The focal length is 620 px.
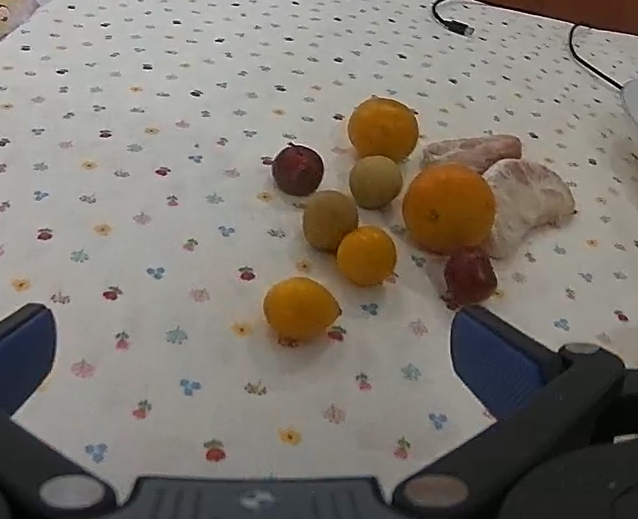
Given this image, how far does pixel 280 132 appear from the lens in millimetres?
354

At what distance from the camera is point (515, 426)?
0.079m

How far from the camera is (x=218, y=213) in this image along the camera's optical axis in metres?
0.288

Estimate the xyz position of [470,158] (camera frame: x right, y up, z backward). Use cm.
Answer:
(8.5, 5.4, -33.7)

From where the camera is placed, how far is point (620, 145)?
421 mm

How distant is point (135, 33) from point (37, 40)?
0.244 feet

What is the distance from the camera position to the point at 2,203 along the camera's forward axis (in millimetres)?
261

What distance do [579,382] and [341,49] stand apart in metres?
0.415

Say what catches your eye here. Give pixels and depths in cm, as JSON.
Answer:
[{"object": "largest", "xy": [448, 209], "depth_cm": 27.5}]

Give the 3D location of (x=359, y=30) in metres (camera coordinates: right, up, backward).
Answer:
(0.036, 0.191, -0.500)

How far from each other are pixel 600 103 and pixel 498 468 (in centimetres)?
49.2

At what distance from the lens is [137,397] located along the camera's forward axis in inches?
8.12

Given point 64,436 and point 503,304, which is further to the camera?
point 503,304

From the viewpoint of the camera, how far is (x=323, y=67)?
432 mm

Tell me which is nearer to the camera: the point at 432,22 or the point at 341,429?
the point at 341,429

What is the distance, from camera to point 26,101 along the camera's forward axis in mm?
330

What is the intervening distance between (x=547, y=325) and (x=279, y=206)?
139mm

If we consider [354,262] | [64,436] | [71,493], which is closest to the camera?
[71,493]
